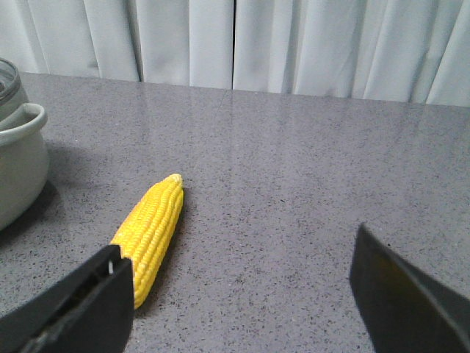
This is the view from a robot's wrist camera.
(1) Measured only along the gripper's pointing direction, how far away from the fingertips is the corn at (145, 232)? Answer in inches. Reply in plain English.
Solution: Moving straight along its axis, the tool tip reaches the level of the corn at (145, 232) after 7.6 inches.
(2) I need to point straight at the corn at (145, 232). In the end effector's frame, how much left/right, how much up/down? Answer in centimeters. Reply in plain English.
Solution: In the gripper's own frame, pointing the fingers straight at the corn at (145, 232) calls for a shift of 8.4 centimeters to the left and 10.1 centimeters down.
